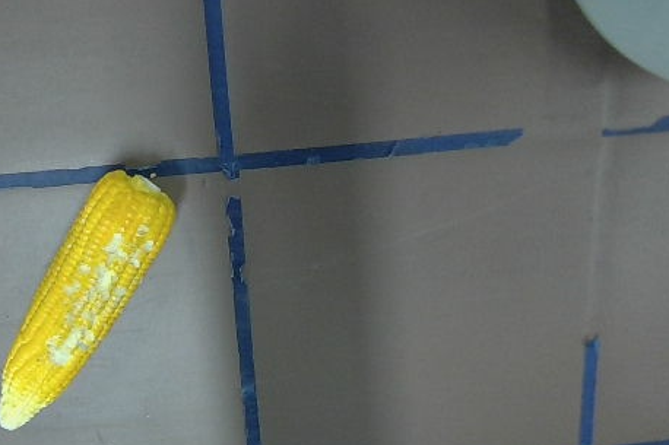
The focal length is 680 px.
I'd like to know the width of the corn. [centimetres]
roughly 4.8 cm
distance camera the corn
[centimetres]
roughly 37.8 cm
